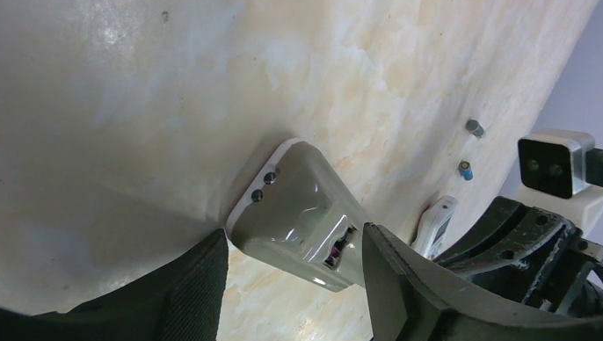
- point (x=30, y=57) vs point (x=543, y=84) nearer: point (x=30, y=57)
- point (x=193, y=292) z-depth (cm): 9.2
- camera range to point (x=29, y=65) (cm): 7.7
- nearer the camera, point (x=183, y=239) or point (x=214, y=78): point (x=214, y=78)
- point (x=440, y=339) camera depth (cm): 7.2
